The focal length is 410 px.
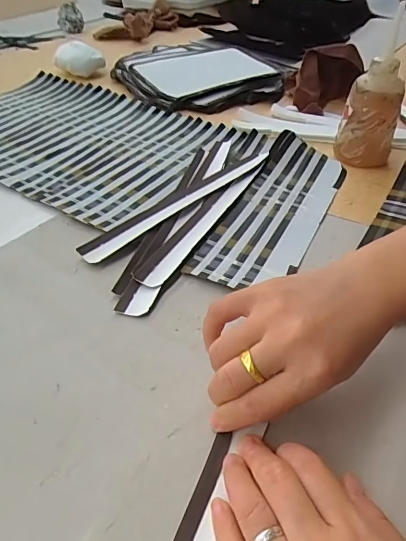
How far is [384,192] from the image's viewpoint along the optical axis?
46.0cm

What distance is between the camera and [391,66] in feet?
1.418

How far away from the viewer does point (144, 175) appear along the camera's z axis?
46.7cm

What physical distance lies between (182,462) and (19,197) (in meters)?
0.320

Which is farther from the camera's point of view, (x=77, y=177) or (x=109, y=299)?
(x=77, y=177)

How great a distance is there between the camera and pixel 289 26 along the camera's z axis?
0.828m

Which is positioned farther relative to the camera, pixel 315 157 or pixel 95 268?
pixel 315 157

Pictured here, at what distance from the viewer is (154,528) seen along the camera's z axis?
0.207m

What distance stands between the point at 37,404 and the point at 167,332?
98mm

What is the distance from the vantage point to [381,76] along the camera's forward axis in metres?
0.443

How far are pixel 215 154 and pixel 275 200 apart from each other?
0.376 ft

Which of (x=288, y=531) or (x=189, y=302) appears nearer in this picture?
(x=288, y=531)

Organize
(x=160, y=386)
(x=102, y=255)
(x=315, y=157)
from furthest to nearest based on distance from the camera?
(x=315, y=157), (x=102, y=255), (x=160, y=386)

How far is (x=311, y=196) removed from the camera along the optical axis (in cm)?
44.1

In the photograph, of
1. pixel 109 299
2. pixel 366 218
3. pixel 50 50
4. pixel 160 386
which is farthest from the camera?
pixel 50 50

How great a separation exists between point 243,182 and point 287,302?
252 millimetres

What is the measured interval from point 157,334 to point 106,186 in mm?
211

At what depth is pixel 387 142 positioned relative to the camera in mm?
476

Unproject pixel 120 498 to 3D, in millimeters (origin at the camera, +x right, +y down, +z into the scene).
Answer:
(-44, 121, 218)

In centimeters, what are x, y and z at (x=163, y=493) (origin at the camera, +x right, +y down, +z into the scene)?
(-2.1, 11.9, 22.0)

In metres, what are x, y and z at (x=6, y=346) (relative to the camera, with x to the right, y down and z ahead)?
(-0.137, 0.053, 0.288)

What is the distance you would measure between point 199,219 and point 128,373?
0.176 meters

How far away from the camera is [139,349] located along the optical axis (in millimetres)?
290
